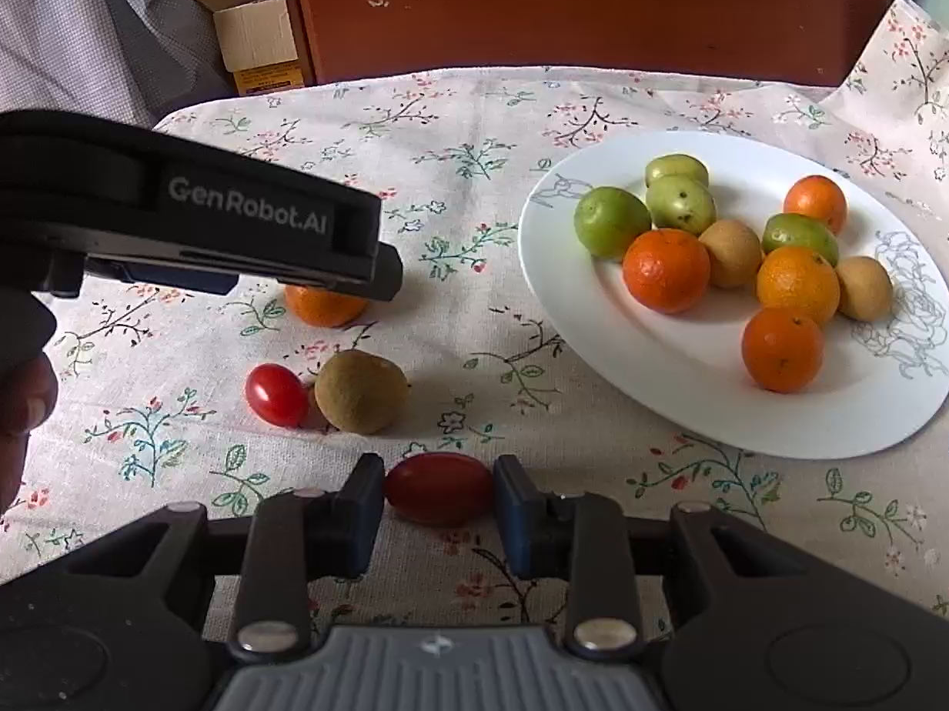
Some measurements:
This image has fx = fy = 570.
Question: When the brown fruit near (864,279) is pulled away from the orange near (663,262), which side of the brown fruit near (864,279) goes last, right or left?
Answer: Left

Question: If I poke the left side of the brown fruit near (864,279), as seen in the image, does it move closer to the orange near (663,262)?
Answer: No

